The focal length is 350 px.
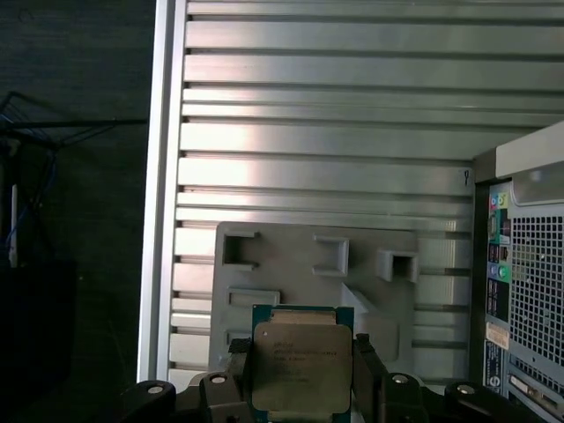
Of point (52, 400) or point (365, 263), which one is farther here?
point (52, 400)

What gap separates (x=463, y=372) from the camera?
14.75 inches

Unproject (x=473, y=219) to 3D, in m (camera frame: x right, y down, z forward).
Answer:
(0.202, 0.005, 0.364)

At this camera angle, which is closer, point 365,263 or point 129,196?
point 365,263

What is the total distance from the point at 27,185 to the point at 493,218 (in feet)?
4.741

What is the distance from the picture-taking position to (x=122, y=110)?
1301mm

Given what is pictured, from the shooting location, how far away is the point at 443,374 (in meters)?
0.376

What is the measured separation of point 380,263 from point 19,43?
1.640m

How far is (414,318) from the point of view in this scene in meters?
0.379

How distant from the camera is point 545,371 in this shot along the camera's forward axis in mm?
271

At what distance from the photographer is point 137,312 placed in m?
1.251

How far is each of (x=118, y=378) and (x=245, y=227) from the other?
46.11 inches

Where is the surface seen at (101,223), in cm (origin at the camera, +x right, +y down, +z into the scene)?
(-65.5, 3.0, 127.7)

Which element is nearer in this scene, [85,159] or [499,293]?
[499,293]

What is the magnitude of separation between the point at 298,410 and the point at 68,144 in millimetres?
1324

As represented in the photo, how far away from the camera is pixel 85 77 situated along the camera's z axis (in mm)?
1317

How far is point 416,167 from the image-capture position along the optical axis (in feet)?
1.261
